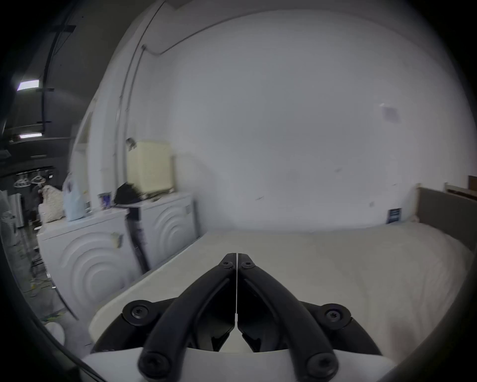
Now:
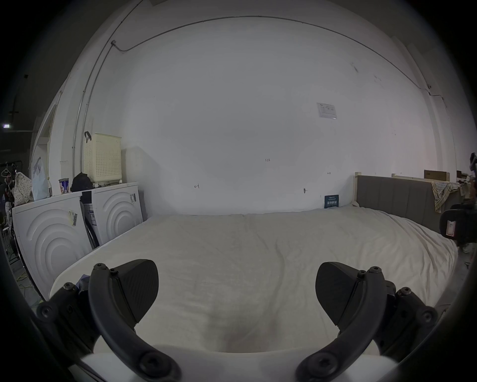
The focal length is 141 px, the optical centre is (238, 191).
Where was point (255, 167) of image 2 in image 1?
[323, 179]
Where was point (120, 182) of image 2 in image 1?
[170, 192]
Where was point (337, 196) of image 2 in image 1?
[399, 210]
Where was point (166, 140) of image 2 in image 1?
[221, 147]
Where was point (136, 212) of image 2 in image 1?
[189, 225]
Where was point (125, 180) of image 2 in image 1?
[176, 189]
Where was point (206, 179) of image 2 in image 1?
[270, 192]
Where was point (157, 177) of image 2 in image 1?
[212, 187]
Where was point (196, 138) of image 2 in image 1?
[257, 145]
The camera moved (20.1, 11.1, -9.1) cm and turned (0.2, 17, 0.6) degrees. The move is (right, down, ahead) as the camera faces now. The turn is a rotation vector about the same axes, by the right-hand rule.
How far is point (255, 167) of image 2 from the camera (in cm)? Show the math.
Same point in image 1: (323, 179)
Lens distortion: too large to triangulate
Depth ≈ 119.4 cm
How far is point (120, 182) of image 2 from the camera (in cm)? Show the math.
Same point in image 1: (170, 192)
Lens distortion: too large to triangulate
Depth ≈ 111.8 cm
